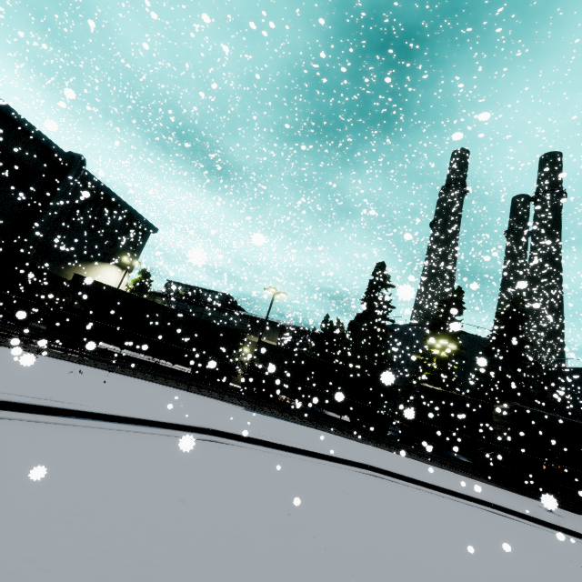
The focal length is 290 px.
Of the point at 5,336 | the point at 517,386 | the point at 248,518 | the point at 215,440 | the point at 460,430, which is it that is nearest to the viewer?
the point at 248,518

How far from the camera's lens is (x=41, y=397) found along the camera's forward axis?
6867 mm

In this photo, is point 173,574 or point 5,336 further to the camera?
point 5,336

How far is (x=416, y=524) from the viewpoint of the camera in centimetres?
736

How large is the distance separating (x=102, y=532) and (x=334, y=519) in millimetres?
4462

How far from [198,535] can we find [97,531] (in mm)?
1307

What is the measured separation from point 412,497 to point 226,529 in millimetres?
7923

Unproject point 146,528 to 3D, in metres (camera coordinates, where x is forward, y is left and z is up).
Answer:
(3.92, 1.94, -3.20)

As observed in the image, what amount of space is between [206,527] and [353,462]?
27.5ft

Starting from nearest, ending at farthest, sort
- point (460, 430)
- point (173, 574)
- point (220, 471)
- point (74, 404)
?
1. point (173, 574)
2. point (220, 471)
3. point (74, 404)
4. point (460, 430)

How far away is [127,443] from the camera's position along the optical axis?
6609 millimetres

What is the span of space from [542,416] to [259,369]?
18.9 m

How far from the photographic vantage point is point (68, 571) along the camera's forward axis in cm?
290

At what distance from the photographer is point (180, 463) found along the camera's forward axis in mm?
6434

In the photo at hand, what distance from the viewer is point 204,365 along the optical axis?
70.8 feet

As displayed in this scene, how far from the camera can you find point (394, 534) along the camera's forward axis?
249 inches

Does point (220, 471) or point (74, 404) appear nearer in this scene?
point (220, 471)

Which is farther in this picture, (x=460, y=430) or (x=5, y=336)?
(x=460, y=430)

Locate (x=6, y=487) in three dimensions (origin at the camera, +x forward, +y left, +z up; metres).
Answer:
(3.83, 3.74, -2.59)

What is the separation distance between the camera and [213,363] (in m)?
4.57

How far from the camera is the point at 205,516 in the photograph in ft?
15.3

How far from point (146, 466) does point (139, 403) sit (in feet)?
13.8

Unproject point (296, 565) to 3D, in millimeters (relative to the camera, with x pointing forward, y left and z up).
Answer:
(4148, -71, -3909)
